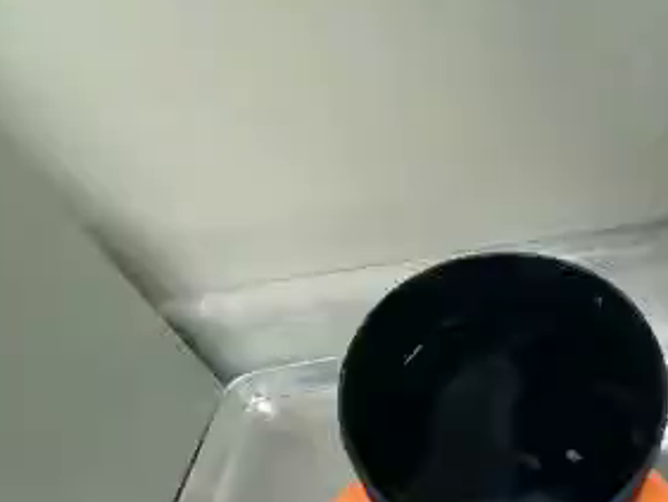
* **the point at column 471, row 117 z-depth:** 16.9in
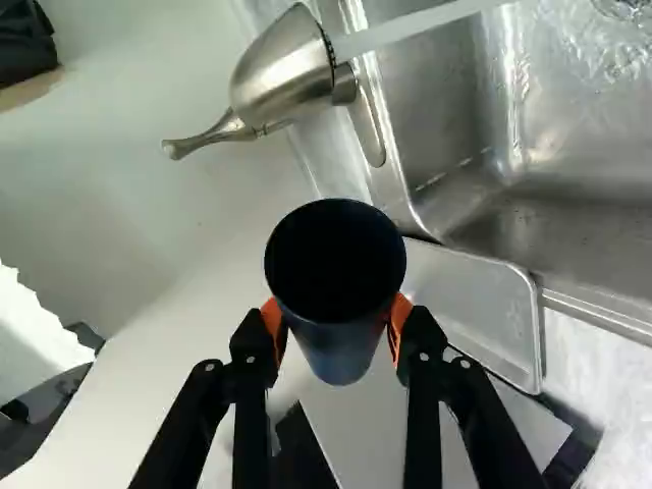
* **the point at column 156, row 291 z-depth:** 15.9in
